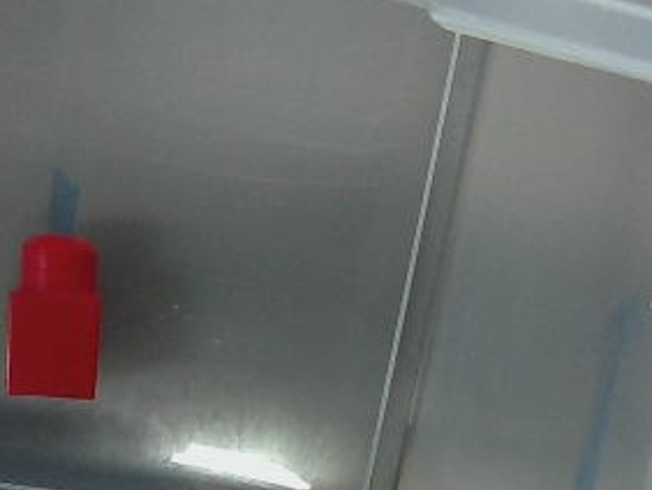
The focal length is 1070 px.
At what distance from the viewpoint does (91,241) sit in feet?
1.37

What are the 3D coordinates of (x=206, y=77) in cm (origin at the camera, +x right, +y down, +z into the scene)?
(-4.6, -6.4, 42.1)

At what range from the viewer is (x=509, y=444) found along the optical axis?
45.5 cm

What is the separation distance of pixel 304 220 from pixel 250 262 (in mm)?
27

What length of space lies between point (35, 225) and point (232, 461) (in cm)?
12.0

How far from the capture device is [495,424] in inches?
17.82

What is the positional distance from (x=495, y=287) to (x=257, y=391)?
0.358 feet

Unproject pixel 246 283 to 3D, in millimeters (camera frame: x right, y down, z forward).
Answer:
(-32, 15, 429)

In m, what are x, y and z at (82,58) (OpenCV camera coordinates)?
(-0.091, -0.069, 0.412)

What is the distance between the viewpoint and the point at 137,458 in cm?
42.4

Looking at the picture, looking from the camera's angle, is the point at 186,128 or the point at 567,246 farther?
the point at 567,246

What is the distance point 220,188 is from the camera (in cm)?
42.5

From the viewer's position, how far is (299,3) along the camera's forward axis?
0.43 meters

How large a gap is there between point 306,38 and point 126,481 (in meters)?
0.19

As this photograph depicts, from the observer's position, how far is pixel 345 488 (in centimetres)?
44.1

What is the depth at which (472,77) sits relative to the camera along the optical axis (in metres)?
0.44

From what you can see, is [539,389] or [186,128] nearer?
[186,128]

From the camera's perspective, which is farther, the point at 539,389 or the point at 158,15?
the point at 539,389

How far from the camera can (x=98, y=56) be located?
413mm

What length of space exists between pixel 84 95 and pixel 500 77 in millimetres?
166
